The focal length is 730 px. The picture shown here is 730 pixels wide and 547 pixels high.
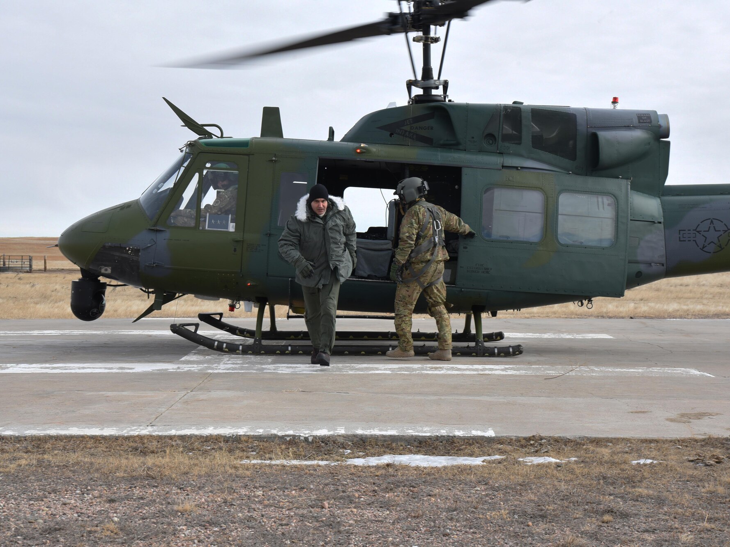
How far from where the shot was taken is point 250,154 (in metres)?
8.72

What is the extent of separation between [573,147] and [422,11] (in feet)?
8.72

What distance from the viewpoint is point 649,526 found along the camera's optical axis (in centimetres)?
308

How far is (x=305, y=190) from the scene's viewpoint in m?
8.68

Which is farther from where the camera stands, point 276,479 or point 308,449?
point 308,449

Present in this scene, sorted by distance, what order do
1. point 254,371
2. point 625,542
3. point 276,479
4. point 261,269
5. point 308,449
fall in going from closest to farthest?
point 625,542 → point 276,479 → point 308,449 → point 254,371 → point 261,269

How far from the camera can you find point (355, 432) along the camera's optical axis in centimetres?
457

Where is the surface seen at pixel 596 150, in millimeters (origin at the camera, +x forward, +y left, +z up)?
(8943, -2842, 1510)

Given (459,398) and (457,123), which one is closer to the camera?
(459,398)

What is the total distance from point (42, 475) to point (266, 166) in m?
5.56

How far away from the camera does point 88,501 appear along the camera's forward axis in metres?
3.29

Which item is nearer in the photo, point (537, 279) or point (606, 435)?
point (606, 435)

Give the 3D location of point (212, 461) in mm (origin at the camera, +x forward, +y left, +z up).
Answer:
(3933, 831, -1023)

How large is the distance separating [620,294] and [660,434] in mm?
4419

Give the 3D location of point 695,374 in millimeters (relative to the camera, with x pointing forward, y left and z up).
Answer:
(7326, -3321, -1020)

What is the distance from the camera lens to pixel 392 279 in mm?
8590

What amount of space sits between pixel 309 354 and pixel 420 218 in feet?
6.88

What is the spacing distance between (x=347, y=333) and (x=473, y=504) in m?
5.91

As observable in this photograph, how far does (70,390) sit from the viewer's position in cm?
605

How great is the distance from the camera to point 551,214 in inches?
347

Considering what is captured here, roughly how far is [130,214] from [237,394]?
3.79 metres

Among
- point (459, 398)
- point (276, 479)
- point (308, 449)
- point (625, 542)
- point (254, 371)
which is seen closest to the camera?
point (625, 542)

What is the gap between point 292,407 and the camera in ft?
17.8
